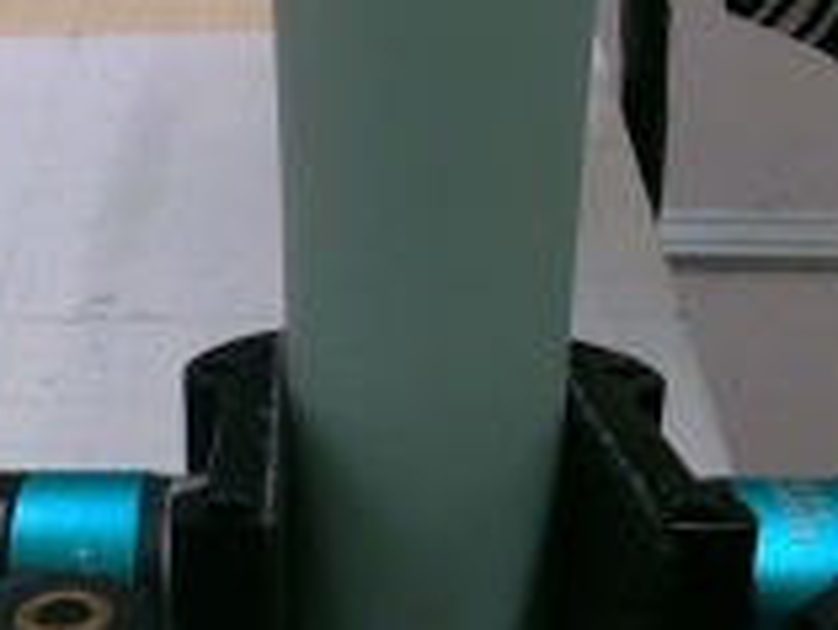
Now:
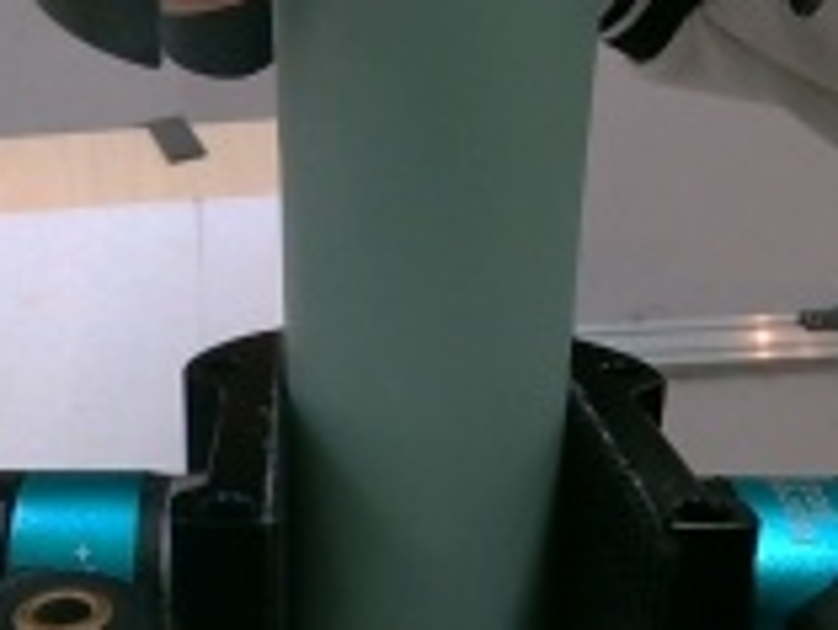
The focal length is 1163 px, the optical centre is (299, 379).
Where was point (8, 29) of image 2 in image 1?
out of view
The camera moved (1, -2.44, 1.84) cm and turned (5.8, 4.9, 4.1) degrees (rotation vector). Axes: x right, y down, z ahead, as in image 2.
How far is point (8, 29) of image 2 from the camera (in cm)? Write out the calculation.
Same point in image 1: out of view, so can't triangulate
Depth ≈ 221.0 cm
